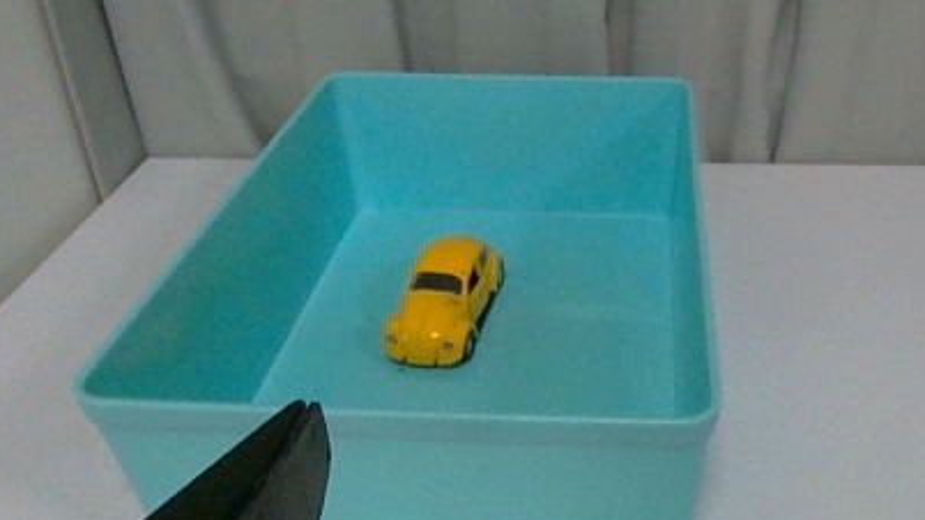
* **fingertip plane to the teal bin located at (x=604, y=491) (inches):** 6.5
